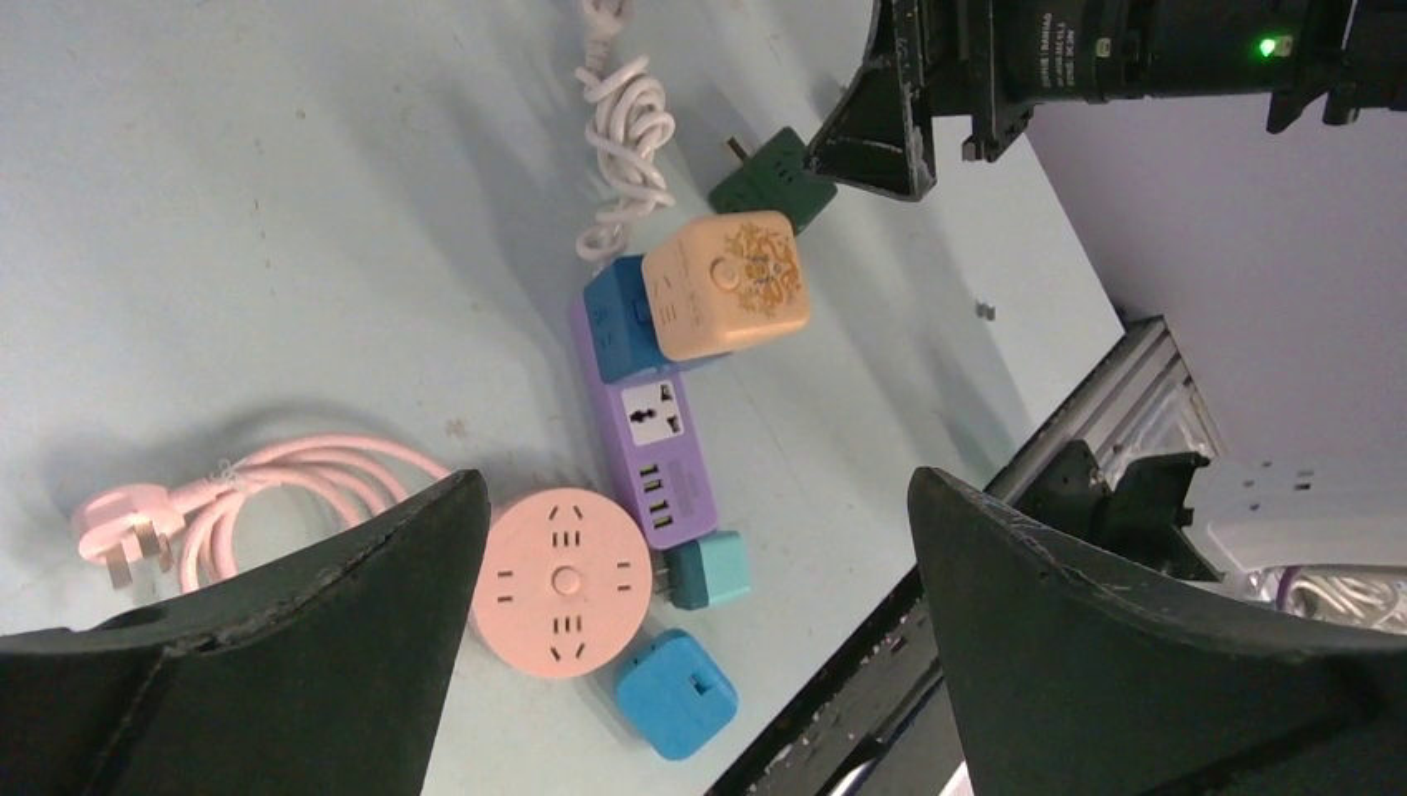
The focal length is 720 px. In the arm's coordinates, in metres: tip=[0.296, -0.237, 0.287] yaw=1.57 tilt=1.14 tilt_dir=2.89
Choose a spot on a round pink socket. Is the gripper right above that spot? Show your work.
Round pink socket: pixel (564, 587)
Where the gripper would land: (464, 519)
Error right in the picture ≈ 0.049 m
Error up in the picture ≈ -0.036 m
Picture right, in the arm's axes = (cos(yaw), sin(yaw)) = (cos(1.57), sin(1.57)) = (0.001, 1.000)
Picture up, in the arm's axes = (-sin(yaw), cos(yaw)) = (-1.000, 0.001)
Move = error right * picture right + error up * picture up = 0.049 * (0.001, 1.000) + (-0.036) * (-1.000, 0.001) = (0.036, 0.049) m
Target = tip + move = (0.296, -0.237) + (0.036, 0.049) = (0.332, -0.188) m
Length of the move = sqrt(0.036^2 + 0.049^2) = 0.061 m
Lined up (within 0.02 m)? 0.061 >= 0.02, so no
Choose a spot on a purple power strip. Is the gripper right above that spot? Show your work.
Purple power strip: pixel (642, 407)
Where the gripper would land: (464, 519)
Error right in the picture ≈ 0.092 m
Error up in the picture ≈ 0.066 m
Picture right, in the arm's axes = (cos(yaw), sin(yaw)) = (cos(1.57), sin(1.57)) = (0.001, 1.000)
Picture up, in the arm's axes = (-sin(yaw), cos(yaw)) = (-1.000, 0.001)
Move = error right * picture right + error up * picture up = 0.092 * (0.001, 1.000) + 0.066 * (-1.000, 0.001) = (-0.066, 0.092) m
Target = tip + move = (0.296, -0.237) + (-0.066, 0.092) = (0.230, -0.145) m
Length of the move = sqrt((-0.066)^2 + 0.092^2) = 0.113 m
Lined up (within 0.02 m)? 0.113 >= 0.02, so no
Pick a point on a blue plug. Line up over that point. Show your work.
Blue plug: pixel (676, 695)
Where the gripper would land: (464, 519)
Error right in the picture ≈ 0.119 m
Error up in the picture ≈ -0.099 m
Picture right, in the arm's axes = (cos(yaw), sin(yaw)) = (cos(1.57), sin(1.57)) = (0.001, 1.000)
Picture up, in the arm's axes = (-sin(yaw), cos(yaw)) = (-1.000, 0.001)
Move = error right * picture right + error up * picture up = 0.119 * (0.001, 1.000) + (-0.099) * (-1.000, 0.001) = (0.099, 0.119) m
Target = tip + move = (0.296, -0.237) + (0.099, 0.119) = (0.395, -0.118) m
Length of the move = sqrt(0.099^2 + 0.119^2) = 0.155 m
Lined up to begin with (within 0.02 m)? 0.155 >= 0.02, so no
